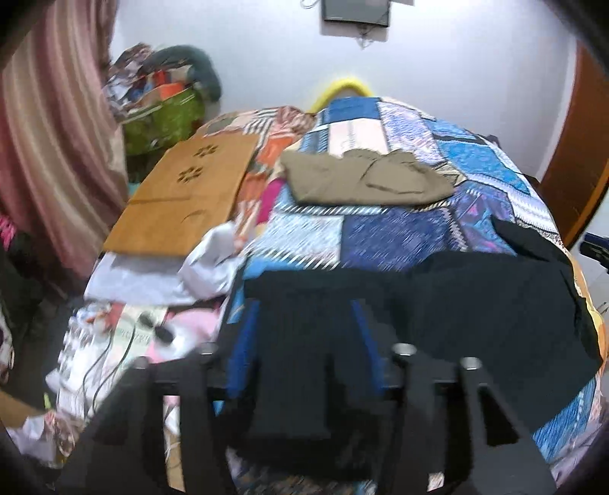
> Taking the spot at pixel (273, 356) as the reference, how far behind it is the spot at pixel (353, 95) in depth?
~111.1 cm
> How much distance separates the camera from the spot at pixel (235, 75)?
~119.8 cm
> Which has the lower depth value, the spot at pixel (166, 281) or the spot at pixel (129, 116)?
The spot at pixel (166, 281)
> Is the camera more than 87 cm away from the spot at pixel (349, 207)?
No
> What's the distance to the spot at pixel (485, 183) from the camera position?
~39.2 cm
